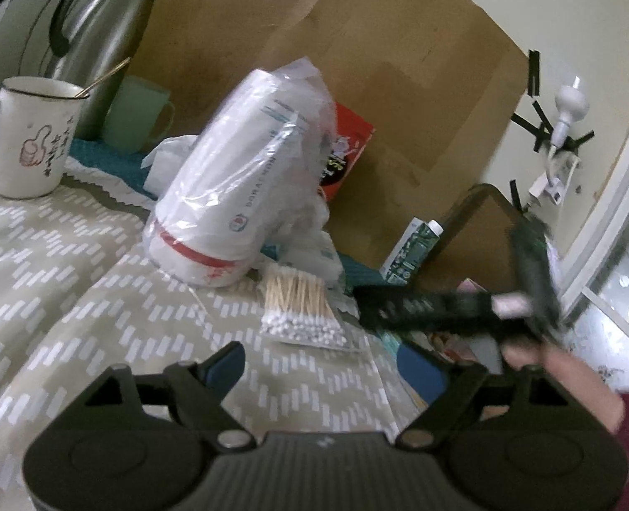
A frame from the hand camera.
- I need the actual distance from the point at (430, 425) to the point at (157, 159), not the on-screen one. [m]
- approx. 0.301 m
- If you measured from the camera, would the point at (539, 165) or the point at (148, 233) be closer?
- the point at (148, 233)
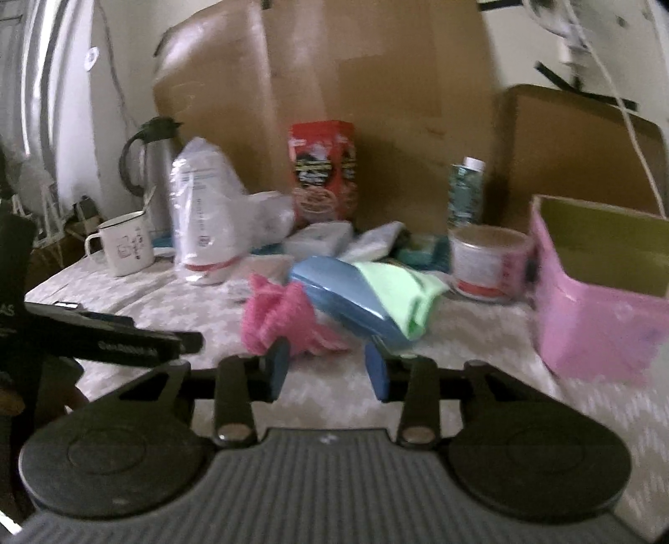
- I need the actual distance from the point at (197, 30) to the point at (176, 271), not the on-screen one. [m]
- approx. 0.545 m
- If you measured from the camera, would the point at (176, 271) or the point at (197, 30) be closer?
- the point at (176, 271)
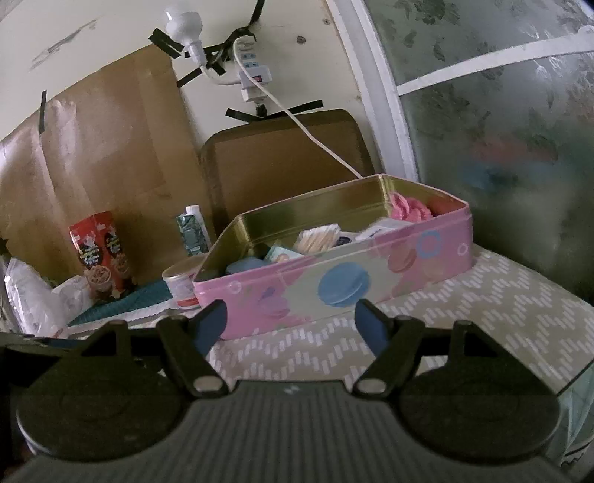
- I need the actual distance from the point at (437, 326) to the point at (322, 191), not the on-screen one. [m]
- approx. 0.347 m
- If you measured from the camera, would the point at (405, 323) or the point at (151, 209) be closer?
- the point at (405, 323)
